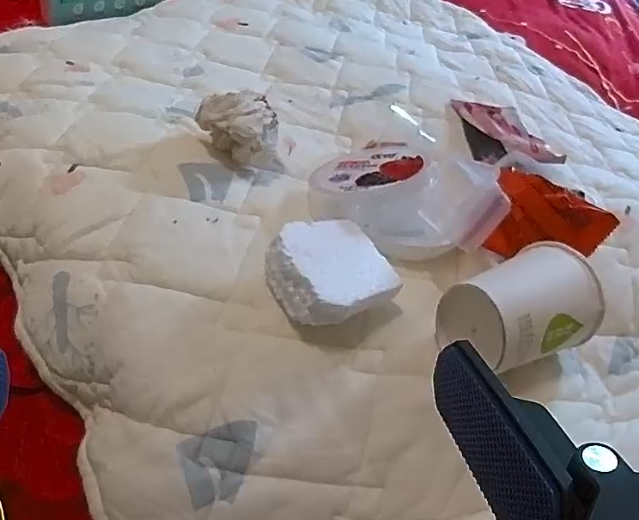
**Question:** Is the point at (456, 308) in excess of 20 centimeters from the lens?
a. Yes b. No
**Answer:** a. Yes

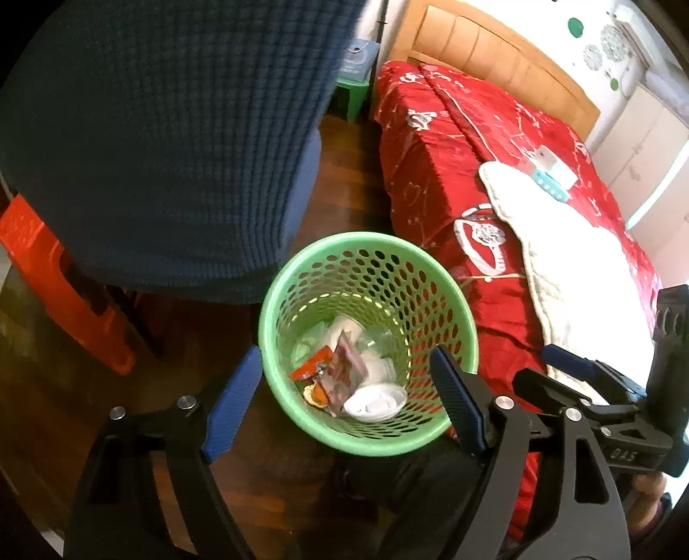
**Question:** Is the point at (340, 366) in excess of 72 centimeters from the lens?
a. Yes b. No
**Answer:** b. No

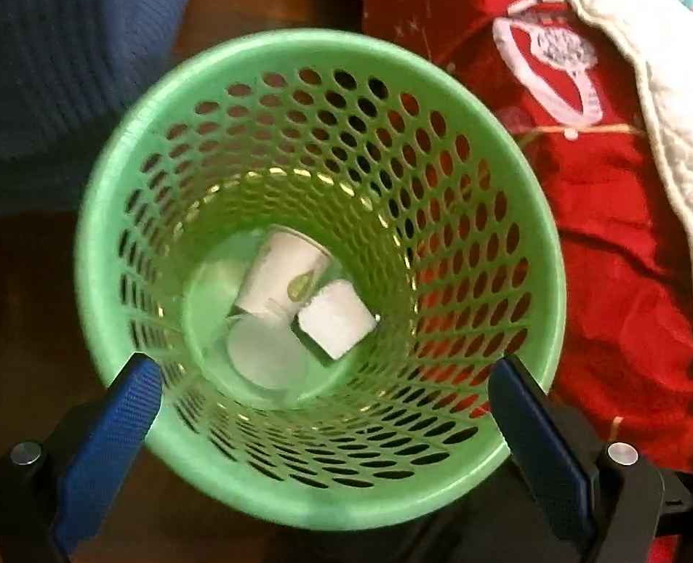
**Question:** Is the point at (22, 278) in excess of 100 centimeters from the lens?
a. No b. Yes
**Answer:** a. No

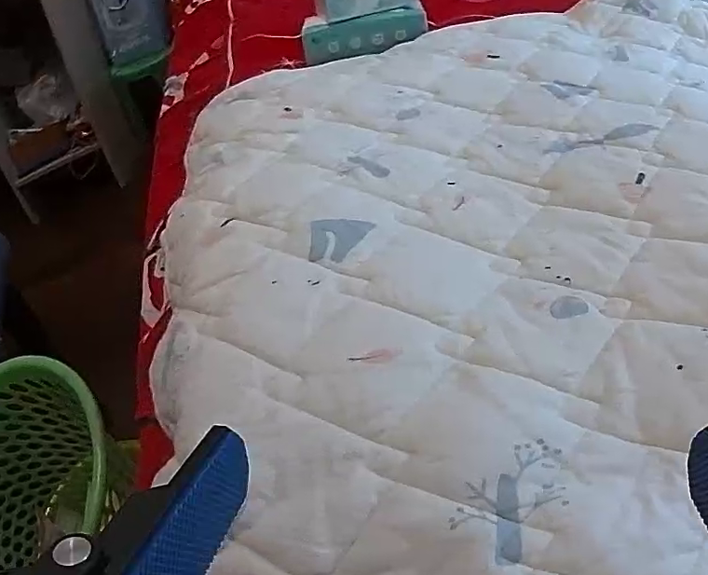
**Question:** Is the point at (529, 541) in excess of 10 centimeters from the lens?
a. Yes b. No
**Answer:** a. Yes

